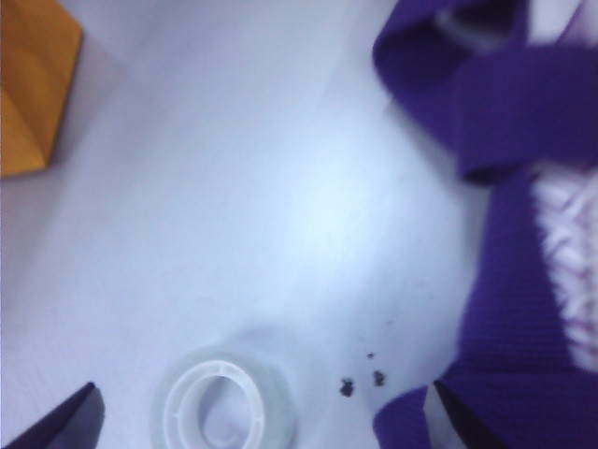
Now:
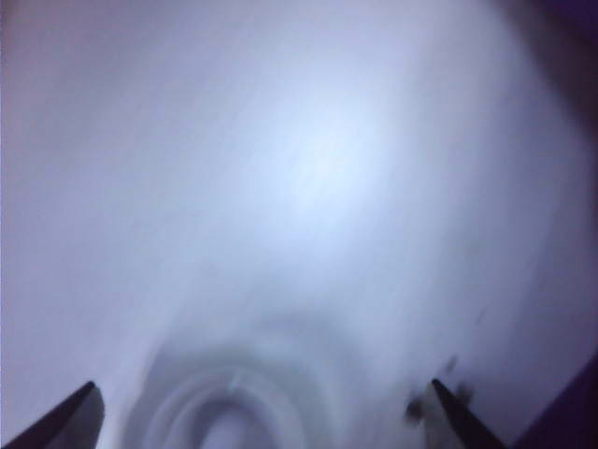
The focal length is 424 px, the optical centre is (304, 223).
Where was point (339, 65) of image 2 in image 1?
[300, 162]
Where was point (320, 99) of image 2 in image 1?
[288, 185]
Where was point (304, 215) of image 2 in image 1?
[277, 263]
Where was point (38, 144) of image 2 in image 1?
[107, 225]
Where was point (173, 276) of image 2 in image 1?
[192, 308]
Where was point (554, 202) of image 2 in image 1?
[441, 245]
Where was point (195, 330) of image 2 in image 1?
[207, 344]
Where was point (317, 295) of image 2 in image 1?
[286, 316]
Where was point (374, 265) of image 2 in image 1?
[323, 294]
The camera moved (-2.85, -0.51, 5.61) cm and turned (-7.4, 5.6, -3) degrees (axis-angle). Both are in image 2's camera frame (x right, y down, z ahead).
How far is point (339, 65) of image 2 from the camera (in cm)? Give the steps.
Same point in image 1: (300, 162)
Lens distortion: small
With the camera's turn undone = (300, 162) rotated by (7.4, -5.6, 3) degrees = (262, 103)
Disparity in x = 262 - 339 = -77 px
Pixels from centre = 262 - 304 = -42 px
Depth = (focal length * move right - pixels from centre * move ahead) / disparity = (424 * (-2.85) - (-42) * 5.61) / (-77) = (-1208.4 - (-235.62)) / (-77) = -972.78 / (-77) = 12.6 cm
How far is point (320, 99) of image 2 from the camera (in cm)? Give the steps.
Same point in image 1: (288, 185)
Lens distortion: small
With the camera's turn undone = (288, 185) rotated by (7.4, -5.6, 3) degrees = (249, 126)
Disparity in x = 249 - 320 = -71 px
Pixels from centre = 249 - 304 = -55 px
Depth = (focal length * move right - pixels from centre * move ahead) / disparity = (424 * (-2.85) - (-55) * 5.61) / (-71) = (-1208.4 - (-308.55)) / (-71) = -899.85 / (-71) = 12.7 cm
